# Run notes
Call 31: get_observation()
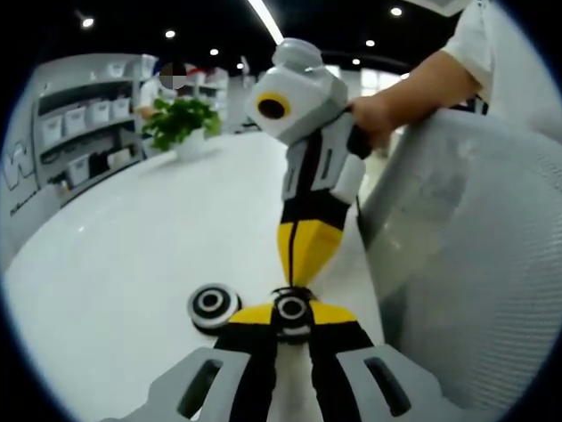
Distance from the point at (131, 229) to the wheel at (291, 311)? 306 mm
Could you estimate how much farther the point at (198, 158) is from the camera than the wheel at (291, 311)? 620 mm
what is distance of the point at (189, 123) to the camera 634 mm
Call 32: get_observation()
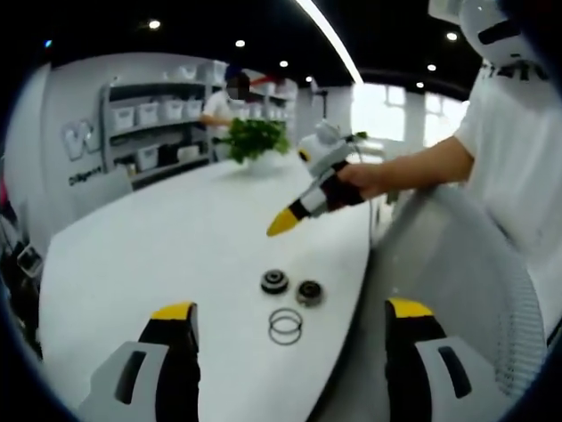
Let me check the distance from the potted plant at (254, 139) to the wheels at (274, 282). 751 mm
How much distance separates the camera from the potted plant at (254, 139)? 861 mm
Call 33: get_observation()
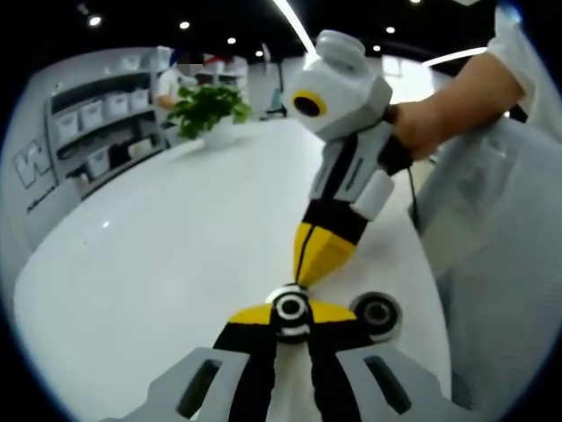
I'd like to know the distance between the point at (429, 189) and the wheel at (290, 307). 239 mm
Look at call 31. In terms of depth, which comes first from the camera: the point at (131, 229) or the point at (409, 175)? The point at (409, 175)
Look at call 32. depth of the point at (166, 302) 245 mm
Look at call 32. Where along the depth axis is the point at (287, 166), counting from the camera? 1181 mm
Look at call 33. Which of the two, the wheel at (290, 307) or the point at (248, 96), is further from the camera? The point at (248, 96)
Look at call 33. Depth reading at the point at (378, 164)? 106 mm
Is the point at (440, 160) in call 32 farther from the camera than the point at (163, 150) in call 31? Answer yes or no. No
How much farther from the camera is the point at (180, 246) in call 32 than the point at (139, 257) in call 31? 201 mm
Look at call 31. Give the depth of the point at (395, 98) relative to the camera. 161 mm
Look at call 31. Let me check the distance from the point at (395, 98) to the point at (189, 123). 720 mm
